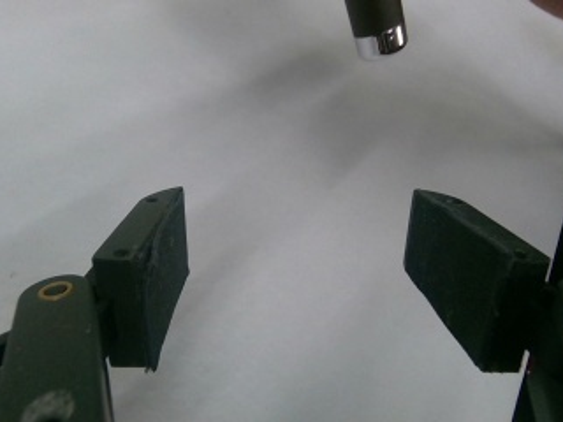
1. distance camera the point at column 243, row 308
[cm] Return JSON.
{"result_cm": 14.9}
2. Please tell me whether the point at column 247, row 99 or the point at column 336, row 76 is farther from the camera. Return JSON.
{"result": "point at column 336, row 76"}
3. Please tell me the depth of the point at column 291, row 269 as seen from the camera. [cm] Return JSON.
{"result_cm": 16.6}
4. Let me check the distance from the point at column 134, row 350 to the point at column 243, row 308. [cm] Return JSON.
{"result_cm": 7.9}
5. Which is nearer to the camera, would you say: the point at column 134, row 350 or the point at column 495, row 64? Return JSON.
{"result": "point at column 134, row 350"}
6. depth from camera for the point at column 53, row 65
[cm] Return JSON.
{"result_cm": 16.4}
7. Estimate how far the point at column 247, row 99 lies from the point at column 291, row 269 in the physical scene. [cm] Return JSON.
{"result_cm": 9.5}
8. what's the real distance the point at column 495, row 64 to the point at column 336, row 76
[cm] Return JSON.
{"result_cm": 18.3}
